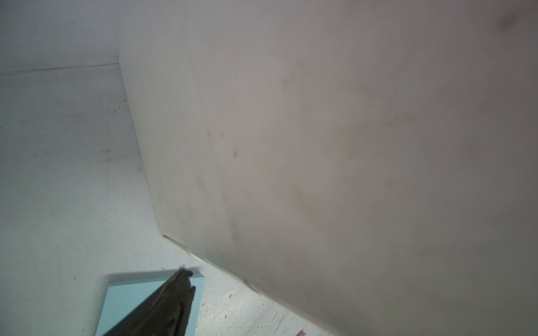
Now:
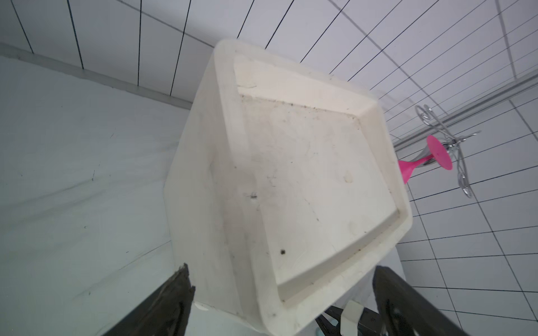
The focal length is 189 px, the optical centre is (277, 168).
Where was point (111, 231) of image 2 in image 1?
out of view
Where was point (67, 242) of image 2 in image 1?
out of view
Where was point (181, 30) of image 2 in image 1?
out of view
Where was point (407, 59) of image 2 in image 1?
out of view
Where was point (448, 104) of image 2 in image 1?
out of view
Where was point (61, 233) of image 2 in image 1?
out of view
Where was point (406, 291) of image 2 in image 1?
on the gripper
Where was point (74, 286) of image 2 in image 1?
out of view
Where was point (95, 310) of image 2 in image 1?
out of view
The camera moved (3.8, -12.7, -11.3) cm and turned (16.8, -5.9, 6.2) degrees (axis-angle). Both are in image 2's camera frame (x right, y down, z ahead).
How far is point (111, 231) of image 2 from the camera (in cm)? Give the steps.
In image 1: out of view, so can't triangulate
Estimated depth ≈ 27.5 cm
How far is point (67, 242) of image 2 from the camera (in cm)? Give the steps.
In image 1: out of view, so can't triangulate
Estimated depth ≈ 24.6 cm
